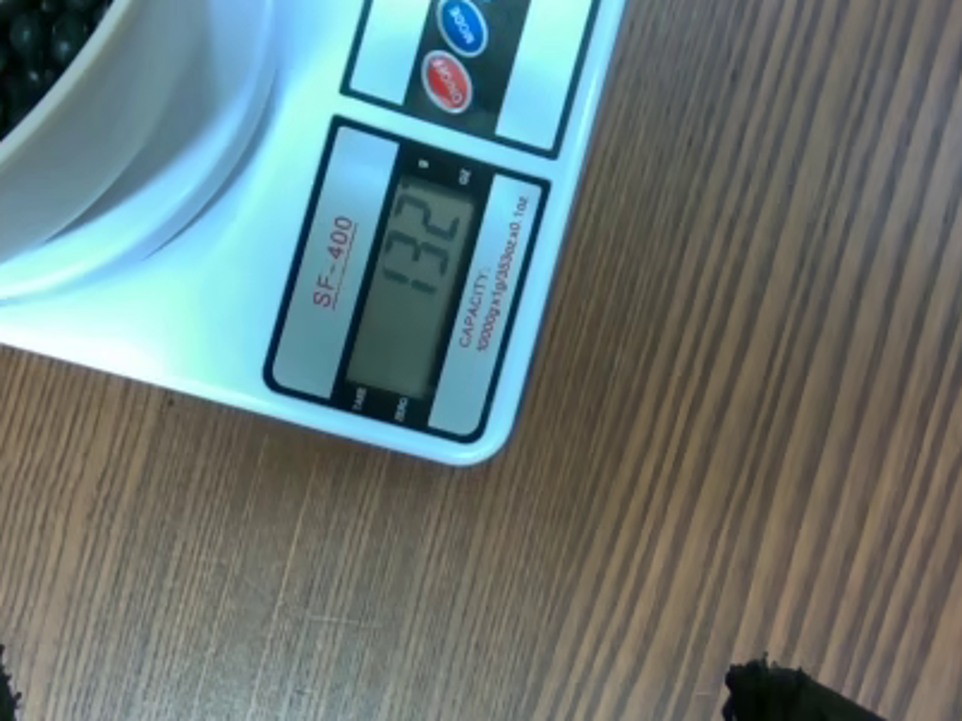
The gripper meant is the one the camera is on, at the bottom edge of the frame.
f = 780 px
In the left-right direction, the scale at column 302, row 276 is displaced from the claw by 0.021 m to the left.
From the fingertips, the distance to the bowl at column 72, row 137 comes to 0.093 m.
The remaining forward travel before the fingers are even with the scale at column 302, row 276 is 0.112 m.
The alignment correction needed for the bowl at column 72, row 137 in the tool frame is 0.048 m to the left and 0.060 m up.
